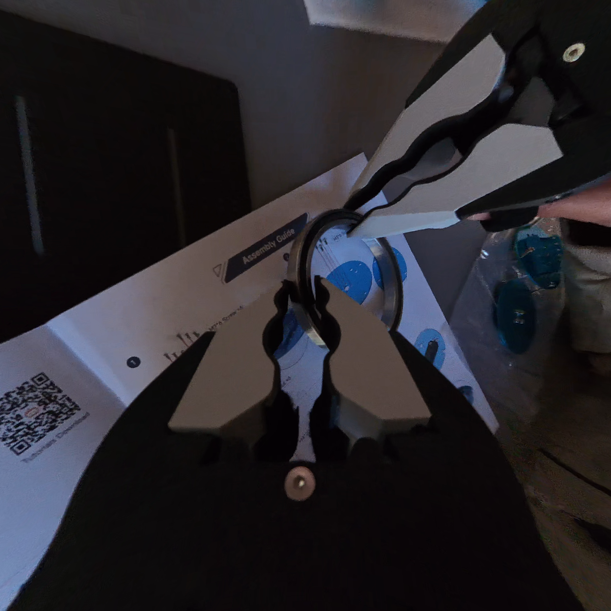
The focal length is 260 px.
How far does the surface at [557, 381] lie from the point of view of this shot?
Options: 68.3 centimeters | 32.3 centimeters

32.3 centimeters

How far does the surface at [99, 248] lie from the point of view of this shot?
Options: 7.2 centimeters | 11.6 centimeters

11.6 centimeters

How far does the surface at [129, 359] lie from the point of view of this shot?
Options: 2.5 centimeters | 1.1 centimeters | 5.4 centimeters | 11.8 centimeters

11.8 centimeters

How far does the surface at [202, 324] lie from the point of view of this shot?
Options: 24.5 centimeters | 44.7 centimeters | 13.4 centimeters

13.4 centimeters

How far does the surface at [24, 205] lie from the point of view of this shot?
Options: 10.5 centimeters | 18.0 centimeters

10.5 centimeters

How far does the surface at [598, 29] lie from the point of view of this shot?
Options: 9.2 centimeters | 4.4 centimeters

9.2 centimeters

